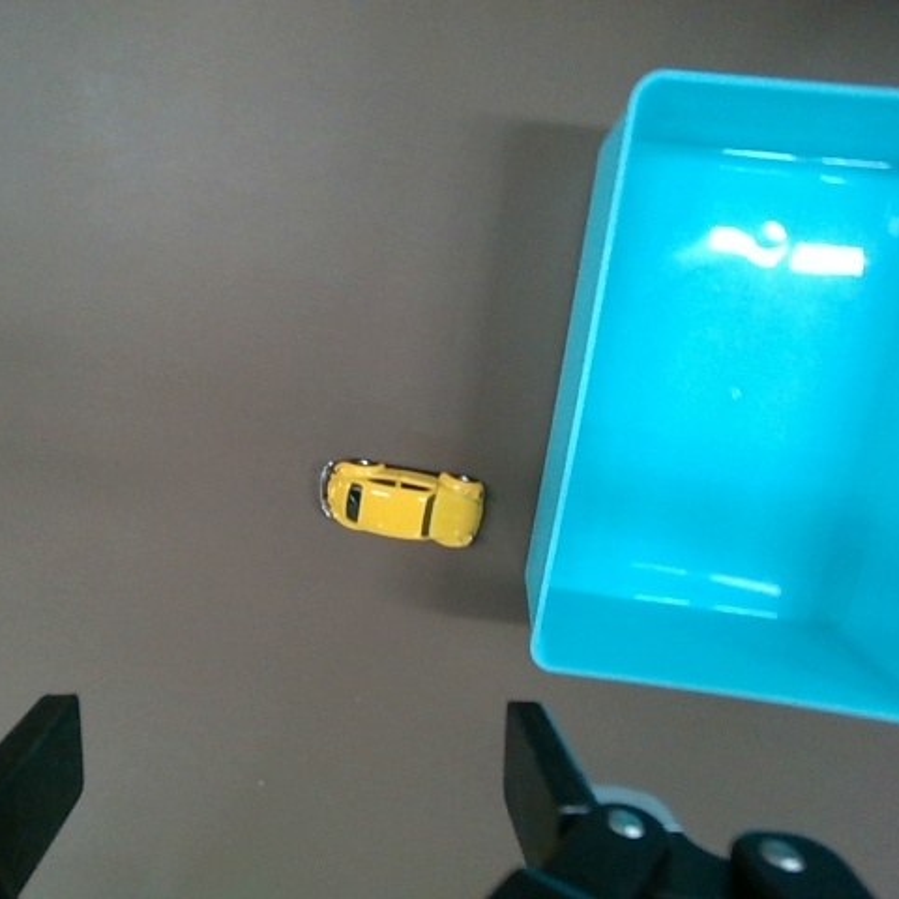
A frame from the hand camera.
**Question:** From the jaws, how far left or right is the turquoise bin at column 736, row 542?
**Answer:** Right 11.0 in.

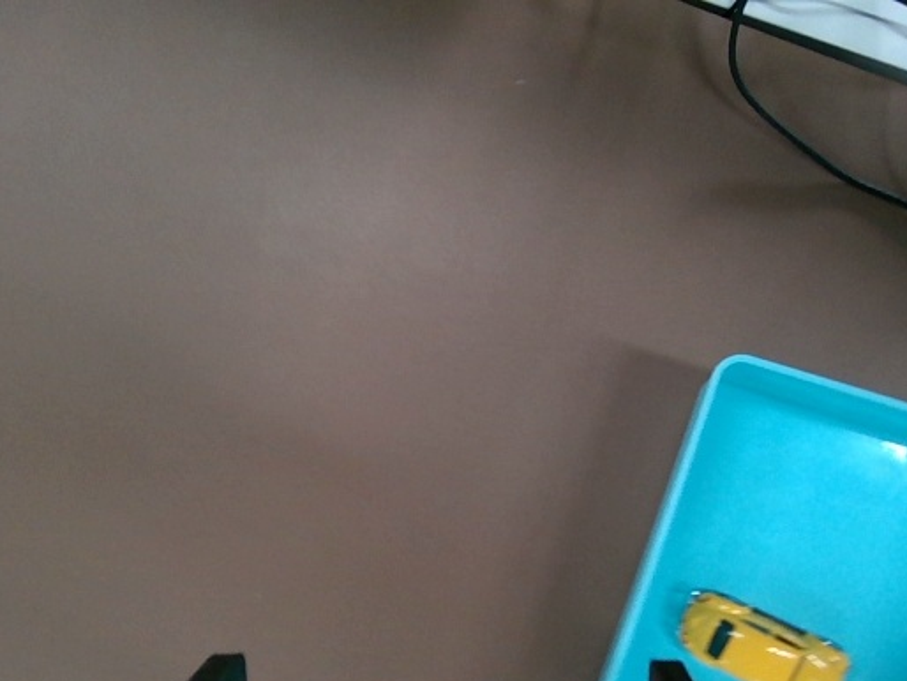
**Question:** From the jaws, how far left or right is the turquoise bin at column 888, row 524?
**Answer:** Right 10.5 in.

